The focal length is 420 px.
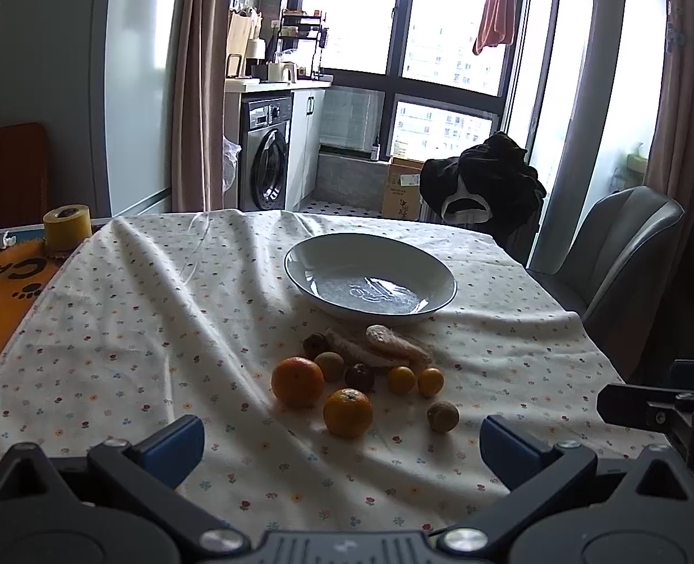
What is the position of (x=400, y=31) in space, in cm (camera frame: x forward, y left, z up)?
(256.0, -38.0, 178.4)

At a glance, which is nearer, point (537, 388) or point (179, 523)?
point (179, 523)

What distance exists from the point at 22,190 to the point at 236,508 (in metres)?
1.11

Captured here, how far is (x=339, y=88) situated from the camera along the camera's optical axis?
2890mm

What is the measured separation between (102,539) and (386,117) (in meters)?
3.14

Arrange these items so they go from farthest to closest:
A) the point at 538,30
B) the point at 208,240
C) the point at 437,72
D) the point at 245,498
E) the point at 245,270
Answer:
the point at 437,72, the point at 538,30, the point at 208,240, the point at 245,270, the point at 245,498

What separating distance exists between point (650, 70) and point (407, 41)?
1943mm

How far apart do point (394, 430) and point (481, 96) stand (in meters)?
2.89

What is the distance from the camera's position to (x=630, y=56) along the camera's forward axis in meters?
1.04

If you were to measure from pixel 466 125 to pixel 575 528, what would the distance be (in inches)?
123.44

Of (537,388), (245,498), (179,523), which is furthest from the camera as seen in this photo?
(537,388)

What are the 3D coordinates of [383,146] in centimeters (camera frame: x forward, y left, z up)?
(299.6, -27.1, 101.6)

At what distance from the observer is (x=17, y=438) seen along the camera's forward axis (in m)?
0.25

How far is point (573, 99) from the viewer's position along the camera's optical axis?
1304 millimetres

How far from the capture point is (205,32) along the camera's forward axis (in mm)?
1154

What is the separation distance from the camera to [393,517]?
256 millimetres

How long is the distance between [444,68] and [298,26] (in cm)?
108.0

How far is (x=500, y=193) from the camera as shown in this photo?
1.35 m

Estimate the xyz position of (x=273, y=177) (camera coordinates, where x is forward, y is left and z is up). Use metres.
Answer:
(2.202, 0.397, 0.575)

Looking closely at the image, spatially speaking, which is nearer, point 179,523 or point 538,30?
point 179,523

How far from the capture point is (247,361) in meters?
0.38

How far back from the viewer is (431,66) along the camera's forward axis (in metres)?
2.65

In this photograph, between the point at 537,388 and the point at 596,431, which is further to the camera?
the point at 537,388
